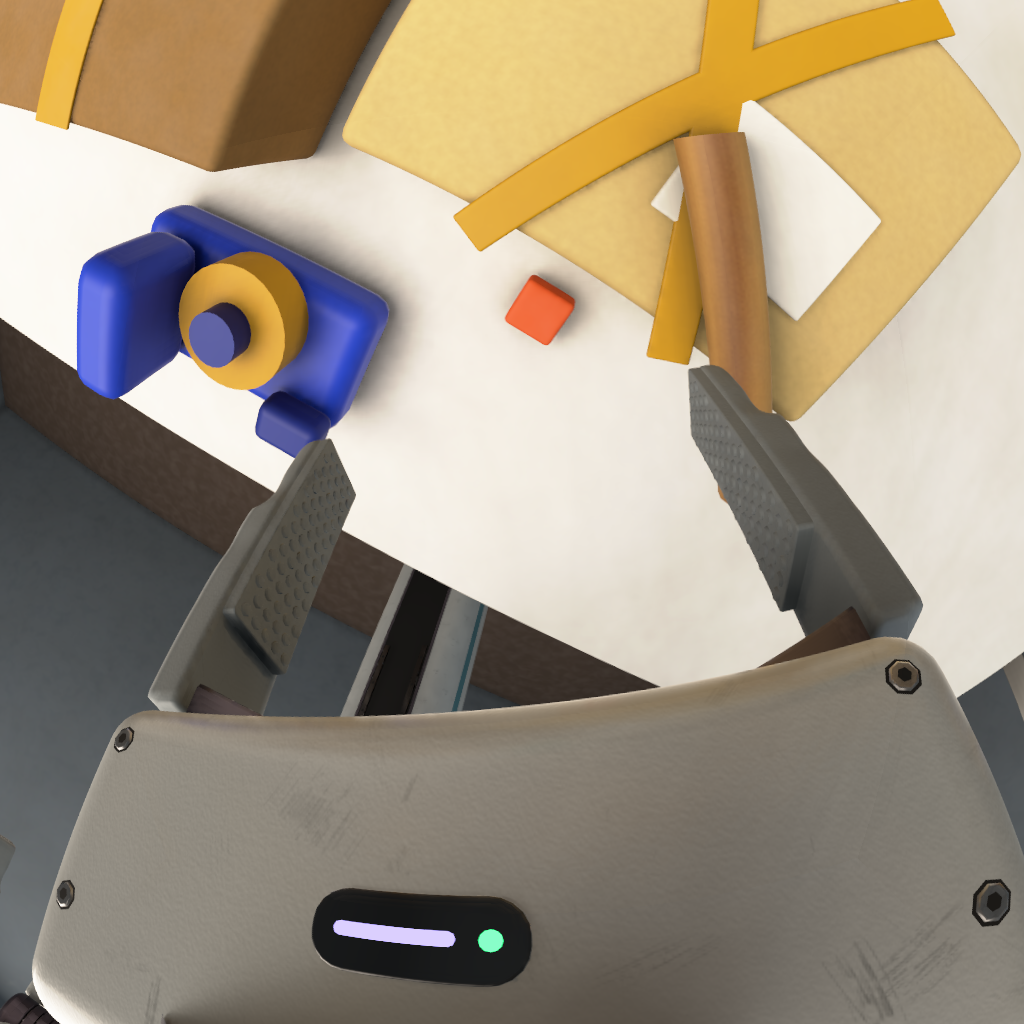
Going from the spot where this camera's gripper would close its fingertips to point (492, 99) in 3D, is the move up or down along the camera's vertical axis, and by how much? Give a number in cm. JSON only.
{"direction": "up", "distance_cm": 15.6}

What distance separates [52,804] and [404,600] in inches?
56.87

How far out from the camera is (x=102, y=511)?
5.513 ft

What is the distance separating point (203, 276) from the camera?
0.30 metres

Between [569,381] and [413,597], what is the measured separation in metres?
0.72

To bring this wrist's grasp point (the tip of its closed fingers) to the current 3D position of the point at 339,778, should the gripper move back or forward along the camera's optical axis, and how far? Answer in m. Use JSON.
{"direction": "back", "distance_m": 0.100}

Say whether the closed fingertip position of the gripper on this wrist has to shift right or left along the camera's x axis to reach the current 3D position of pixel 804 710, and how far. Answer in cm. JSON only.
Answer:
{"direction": "right", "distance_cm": 2.8}

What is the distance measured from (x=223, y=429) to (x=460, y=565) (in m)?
0.31

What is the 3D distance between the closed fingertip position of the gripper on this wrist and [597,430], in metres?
0.31

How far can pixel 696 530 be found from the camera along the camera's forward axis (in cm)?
48.8

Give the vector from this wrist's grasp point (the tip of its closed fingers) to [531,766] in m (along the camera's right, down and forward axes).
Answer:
(0.002, 0.045, -0.102)

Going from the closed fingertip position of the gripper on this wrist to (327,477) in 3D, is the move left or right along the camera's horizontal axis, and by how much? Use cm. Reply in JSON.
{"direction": "left", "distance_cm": 5.2}

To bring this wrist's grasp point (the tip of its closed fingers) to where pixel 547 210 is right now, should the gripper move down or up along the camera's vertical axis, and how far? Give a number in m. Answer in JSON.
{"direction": "up", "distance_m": 0.112}

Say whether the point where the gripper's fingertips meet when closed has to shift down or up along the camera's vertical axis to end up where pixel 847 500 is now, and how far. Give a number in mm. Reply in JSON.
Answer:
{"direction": "down", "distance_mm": 20}

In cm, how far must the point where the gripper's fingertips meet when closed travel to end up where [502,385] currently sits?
29.3

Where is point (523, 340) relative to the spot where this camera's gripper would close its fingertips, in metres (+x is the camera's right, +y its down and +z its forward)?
(0.010, -0.116, 0.252)

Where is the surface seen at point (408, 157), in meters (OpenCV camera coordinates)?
(-0.047, -0.162, 0.192)

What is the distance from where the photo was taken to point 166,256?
28.3cm

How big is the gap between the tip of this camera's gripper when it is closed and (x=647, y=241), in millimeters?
130

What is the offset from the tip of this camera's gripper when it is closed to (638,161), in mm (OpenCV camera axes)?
(55, -129, 35)
